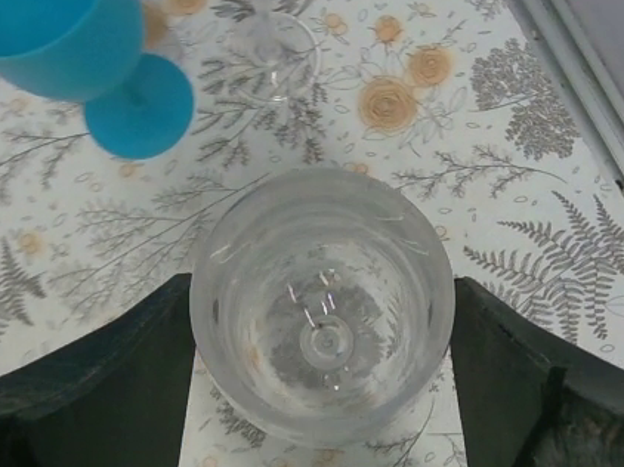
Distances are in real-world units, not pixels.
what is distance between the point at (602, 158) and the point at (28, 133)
roughly 0.394 m
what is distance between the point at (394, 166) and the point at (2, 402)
roughly 0.333 m
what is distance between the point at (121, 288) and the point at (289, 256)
roughly 0.265 m
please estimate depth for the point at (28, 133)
Roughly 0.392 m from the viewpoint.
